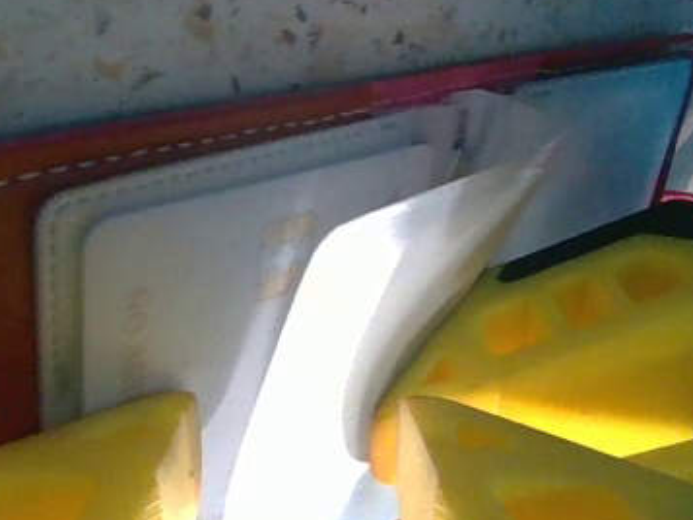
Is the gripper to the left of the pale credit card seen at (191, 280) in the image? no
